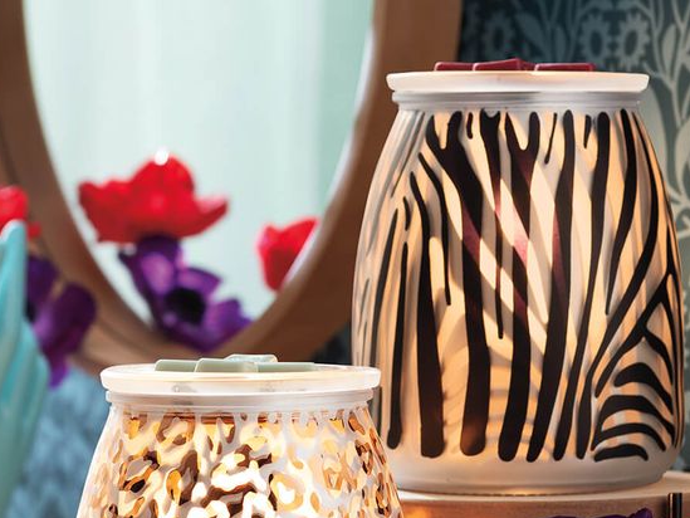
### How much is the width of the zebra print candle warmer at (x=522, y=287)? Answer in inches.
6 inches

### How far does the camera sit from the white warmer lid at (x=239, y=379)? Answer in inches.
42 inches

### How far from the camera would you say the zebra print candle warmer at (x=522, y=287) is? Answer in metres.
1.17 metres

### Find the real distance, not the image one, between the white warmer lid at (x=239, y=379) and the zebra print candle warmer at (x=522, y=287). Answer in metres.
0.17 metres

